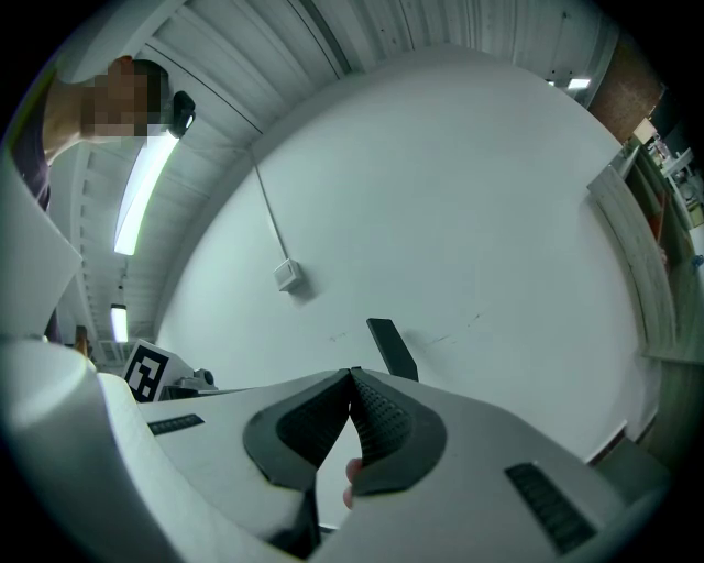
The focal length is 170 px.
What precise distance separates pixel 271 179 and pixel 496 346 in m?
1.13

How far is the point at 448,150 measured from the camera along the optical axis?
1.430 ft

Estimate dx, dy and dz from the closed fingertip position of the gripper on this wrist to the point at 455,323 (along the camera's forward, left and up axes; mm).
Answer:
(277, -272, -50)

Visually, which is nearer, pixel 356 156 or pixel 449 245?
pixel 449 245

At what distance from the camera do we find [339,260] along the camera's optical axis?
20.71 inches

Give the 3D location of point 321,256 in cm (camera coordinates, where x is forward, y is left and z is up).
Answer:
(55.2, 10.6, 9.3)

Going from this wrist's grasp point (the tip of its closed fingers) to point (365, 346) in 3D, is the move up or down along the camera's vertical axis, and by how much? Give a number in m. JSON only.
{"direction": "down", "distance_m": 0.129}

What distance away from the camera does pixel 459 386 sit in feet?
1.16

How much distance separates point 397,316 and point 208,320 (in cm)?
110.6

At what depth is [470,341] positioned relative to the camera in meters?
0.36

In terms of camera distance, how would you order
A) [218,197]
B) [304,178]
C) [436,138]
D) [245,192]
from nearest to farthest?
[436,138]
[304,178]
[245,192]
[218,197]

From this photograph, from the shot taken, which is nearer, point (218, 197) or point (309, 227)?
point (309, 227)

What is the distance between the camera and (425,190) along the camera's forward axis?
1.486 ft

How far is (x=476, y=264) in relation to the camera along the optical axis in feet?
1.25

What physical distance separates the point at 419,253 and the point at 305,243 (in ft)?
1.29

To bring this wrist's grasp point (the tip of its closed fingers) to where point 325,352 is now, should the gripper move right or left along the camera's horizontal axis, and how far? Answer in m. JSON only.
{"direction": "left", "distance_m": 0.083}

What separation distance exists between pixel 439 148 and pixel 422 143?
6.6 cm

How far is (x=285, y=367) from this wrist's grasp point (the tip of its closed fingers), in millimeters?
580

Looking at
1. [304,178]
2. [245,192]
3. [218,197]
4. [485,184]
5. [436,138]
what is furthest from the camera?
[218,197]

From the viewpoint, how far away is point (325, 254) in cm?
54.8

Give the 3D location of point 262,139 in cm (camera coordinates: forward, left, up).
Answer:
(88.4, 65.6, 105.0)

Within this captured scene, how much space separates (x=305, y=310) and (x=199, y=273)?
1039mm

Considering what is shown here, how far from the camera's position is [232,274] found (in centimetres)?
75.4

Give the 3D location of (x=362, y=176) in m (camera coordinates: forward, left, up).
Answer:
(0.537, -0.033, 0.388)

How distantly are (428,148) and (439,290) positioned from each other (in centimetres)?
50.0

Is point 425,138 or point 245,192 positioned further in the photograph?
point 245,192

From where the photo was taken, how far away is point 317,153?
2.091 feet
